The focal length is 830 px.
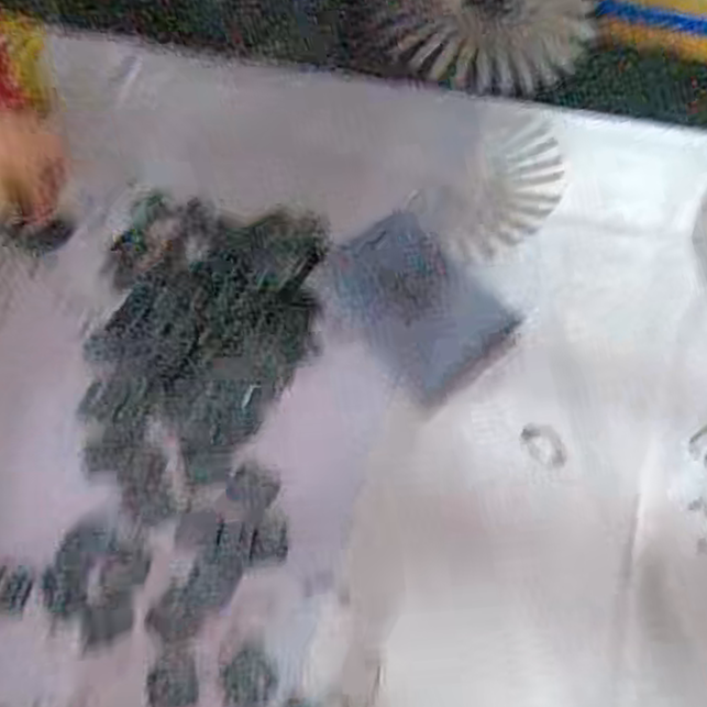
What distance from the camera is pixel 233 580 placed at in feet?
2.127

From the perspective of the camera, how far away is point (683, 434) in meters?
0.661

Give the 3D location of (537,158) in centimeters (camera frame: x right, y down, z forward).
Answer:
(18.1, -19.2, 79.8)

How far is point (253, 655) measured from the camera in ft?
2.058

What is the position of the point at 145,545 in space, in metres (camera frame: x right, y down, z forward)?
(-0.159, 0.148, 0.667)

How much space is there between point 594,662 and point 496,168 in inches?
17.66

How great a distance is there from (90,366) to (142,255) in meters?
0.119

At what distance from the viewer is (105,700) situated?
24.81 inches

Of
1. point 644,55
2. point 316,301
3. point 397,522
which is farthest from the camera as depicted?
point 644,55

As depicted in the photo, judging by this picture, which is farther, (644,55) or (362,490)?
(644,55)

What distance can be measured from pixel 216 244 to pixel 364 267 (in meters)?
0.141

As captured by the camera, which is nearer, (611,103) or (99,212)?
(99,212)

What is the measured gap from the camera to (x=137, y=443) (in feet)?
2.320

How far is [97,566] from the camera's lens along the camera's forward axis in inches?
26.22

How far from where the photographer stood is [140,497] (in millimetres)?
688

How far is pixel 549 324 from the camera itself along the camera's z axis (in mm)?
716

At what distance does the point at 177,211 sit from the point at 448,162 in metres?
0.271

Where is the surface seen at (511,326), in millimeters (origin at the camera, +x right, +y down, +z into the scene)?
(139, -25, 720)

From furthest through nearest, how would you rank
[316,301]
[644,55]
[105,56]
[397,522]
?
[644,55] → [105,56] → [316,301] → [397,522]

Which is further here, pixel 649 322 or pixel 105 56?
pixel 105 56

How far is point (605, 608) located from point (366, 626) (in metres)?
0.178

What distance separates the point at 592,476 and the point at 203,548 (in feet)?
1.015

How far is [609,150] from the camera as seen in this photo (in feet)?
2.610
